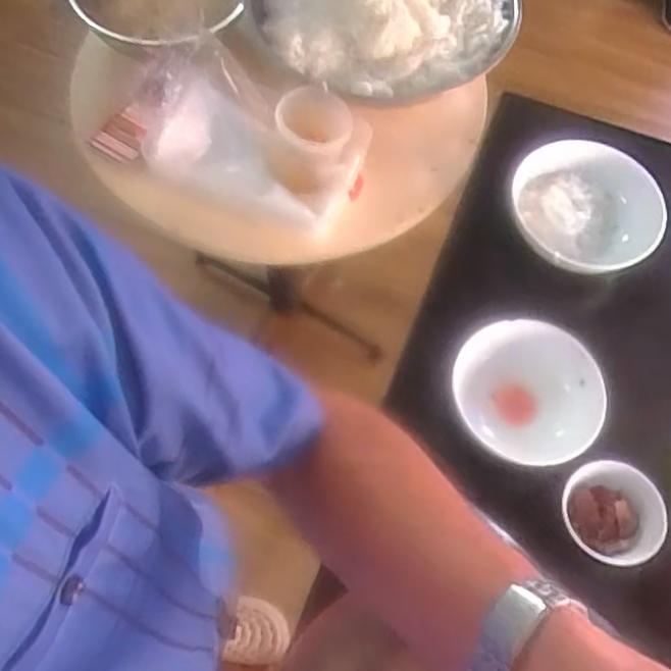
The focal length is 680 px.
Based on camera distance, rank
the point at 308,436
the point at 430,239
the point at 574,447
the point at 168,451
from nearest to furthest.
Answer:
1. the point at 168,451
2. the point at 308,436
3. the point at 574,447
4. the point at 430,239

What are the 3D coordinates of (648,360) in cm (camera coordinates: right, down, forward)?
(55.3, 4.4, 120.1)

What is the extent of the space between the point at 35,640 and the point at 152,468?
8.5 centimetres

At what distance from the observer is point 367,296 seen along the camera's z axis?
5.308ft

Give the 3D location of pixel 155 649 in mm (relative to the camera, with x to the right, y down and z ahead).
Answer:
(-94, 165, 356)

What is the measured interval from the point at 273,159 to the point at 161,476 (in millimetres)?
625

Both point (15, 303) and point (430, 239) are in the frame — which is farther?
point (430, 239)

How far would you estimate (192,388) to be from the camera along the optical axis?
0.30 m

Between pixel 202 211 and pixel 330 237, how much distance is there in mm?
180

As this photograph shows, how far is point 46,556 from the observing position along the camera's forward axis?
10.19 inches

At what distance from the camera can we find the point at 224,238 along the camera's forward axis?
0.90 metres

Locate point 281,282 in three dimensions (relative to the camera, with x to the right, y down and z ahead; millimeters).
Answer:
(-126, -124, 1603)

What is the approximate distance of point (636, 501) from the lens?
0.72 metres

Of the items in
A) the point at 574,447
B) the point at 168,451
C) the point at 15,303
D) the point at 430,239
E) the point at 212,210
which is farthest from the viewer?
the point at 430,239

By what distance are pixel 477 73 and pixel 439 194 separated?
0.523 feet

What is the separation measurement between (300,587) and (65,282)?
122.7cm

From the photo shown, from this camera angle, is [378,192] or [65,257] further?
[378,192]

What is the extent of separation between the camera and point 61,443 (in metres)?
0.26

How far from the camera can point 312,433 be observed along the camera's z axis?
1.214 ft

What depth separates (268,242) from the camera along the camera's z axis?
86.5 cm

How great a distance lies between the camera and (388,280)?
158.7 cm

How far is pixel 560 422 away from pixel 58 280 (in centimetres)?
61.8

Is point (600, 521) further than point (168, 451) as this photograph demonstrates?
Yes
